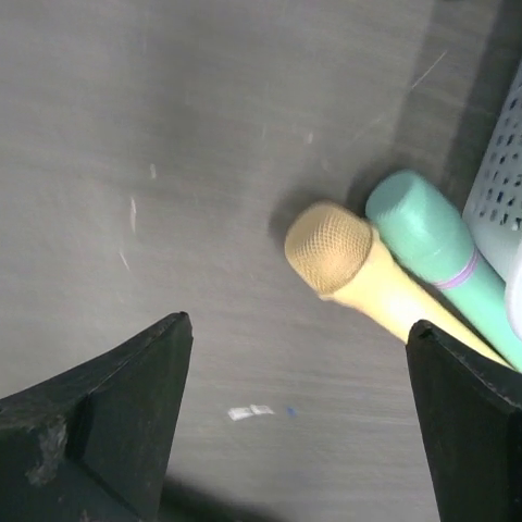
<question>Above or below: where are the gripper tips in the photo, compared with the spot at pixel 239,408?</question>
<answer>above</answer>
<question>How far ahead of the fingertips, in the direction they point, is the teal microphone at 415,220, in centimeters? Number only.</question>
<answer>9.8</answer>
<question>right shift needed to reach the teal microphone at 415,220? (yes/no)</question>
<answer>yes</answer>
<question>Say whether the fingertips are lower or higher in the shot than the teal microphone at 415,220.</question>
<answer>lower</answer>
